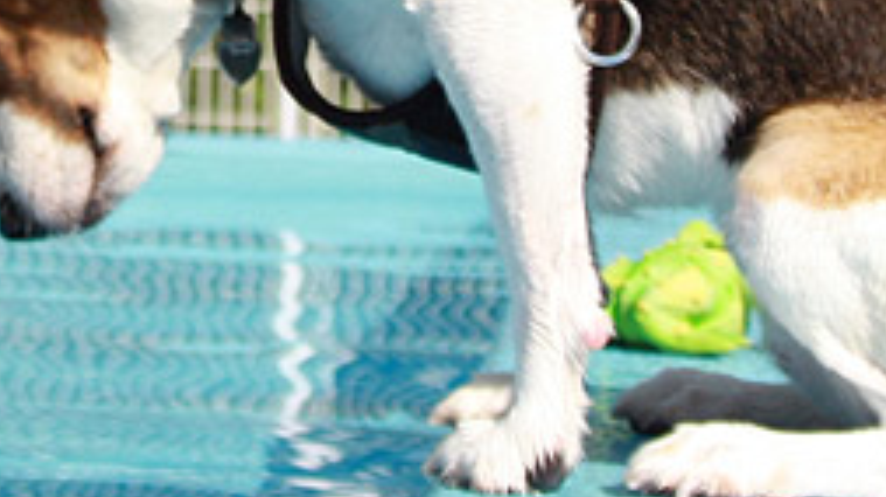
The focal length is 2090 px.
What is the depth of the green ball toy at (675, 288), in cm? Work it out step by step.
Edge pixels: (603, 286), (748, 286)
Actual size ≈ 25.8 cm
Size in pixels = 748 − 603 = 145 px
Depth = focal length × actual size / size in pixels = 2090 × 25.8 / 145 = 371.9 cm
